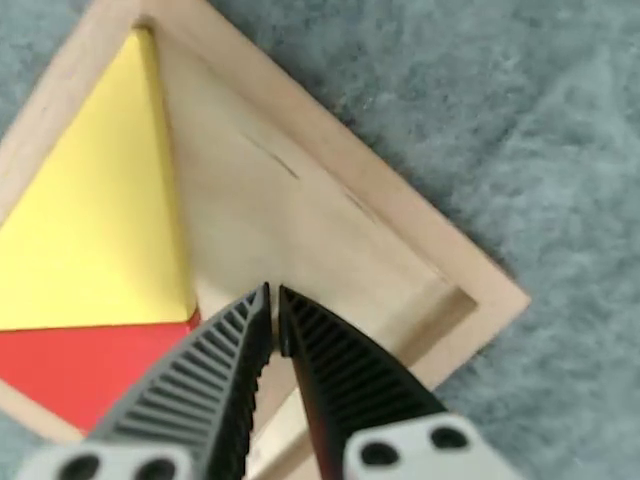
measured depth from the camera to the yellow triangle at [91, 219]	11 cm
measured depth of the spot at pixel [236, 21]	10 cm
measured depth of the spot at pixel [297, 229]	11 cm
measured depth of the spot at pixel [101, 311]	12 cm
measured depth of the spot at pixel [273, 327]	12 cm
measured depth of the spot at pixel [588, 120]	10 cm
